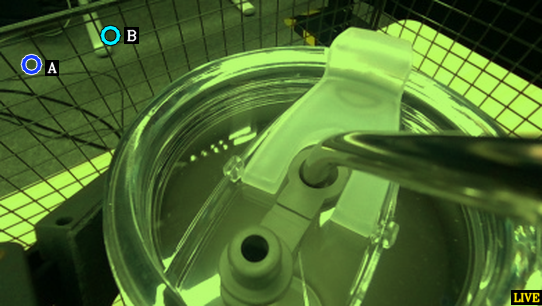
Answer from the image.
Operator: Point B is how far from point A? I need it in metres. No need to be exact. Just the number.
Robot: 0.4
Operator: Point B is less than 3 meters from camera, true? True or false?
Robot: true
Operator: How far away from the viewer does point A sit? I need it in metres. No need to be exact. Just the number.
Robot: 1.4
